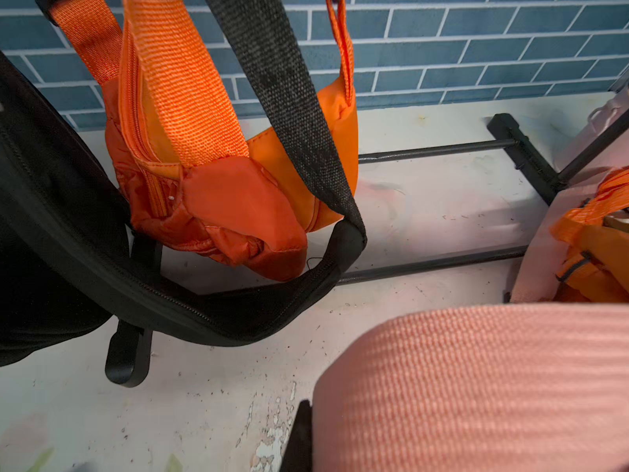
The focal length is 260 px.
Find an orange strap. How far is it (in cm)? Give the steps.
Position in the image: (86, 20)
Endpoints: (74, 47), (115, 19)
Apparent span = √((115 − 74)² + (47 − 19)²) = 50 px
Actual span ≈ 3.7 cm
Distance = focal length × actual span ÷ apparent span = 260 × 3.7 ÷ 50 = 19.2 cm
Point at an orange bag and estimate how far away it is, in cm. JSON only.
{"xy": [217, 194], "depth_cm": 15.1}
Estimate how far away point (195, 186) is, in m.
0.145
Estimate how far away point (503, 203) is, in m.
0.399
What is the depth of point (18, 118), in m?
0.156
